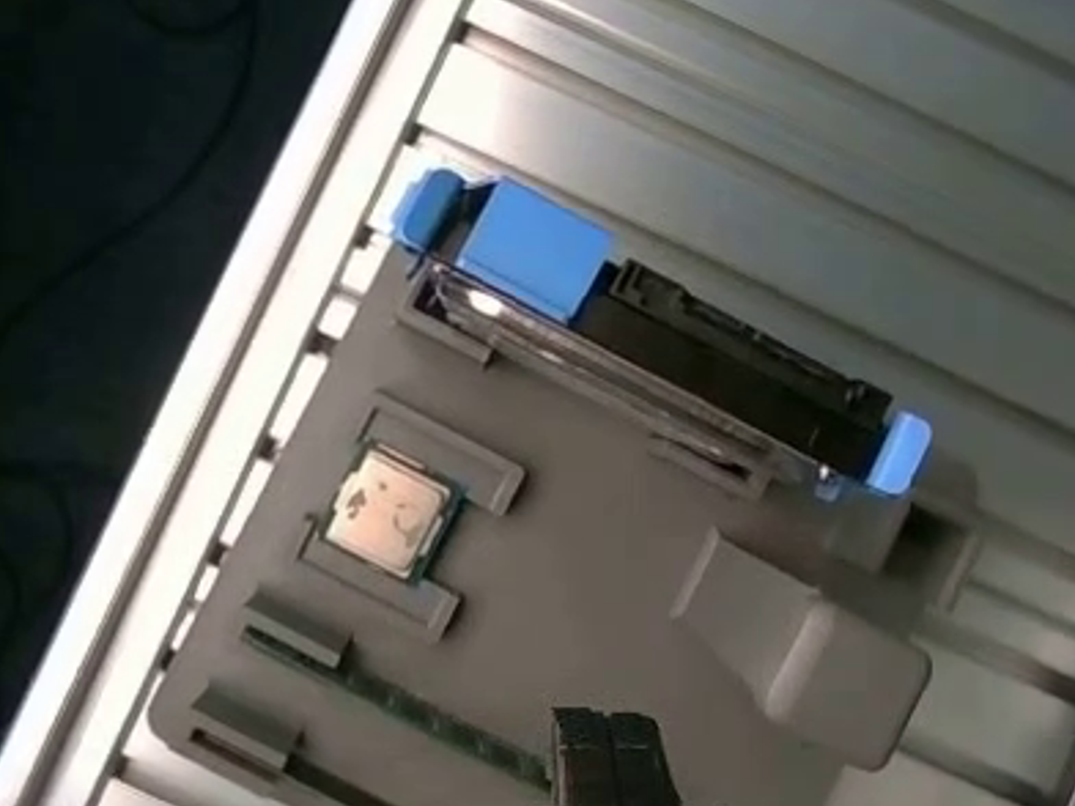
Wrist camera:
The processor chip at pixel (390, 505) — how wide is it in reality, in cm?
3.6 centimetres

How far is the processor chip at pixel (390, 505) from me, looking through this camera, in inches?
13.9 inches

